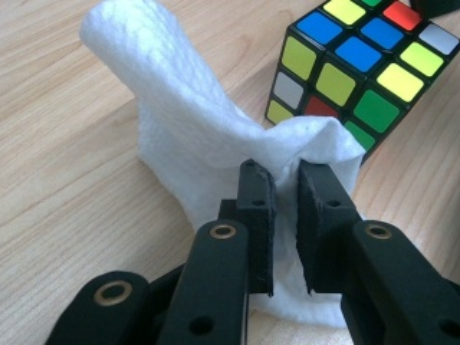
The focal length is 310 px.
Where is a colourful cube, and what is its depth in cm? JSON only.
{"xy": [365, 55], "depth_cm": 11.5}
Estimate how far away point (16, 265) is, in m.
0.12
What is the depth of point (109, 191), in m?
0.14
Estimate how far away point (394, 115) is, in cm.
11.1
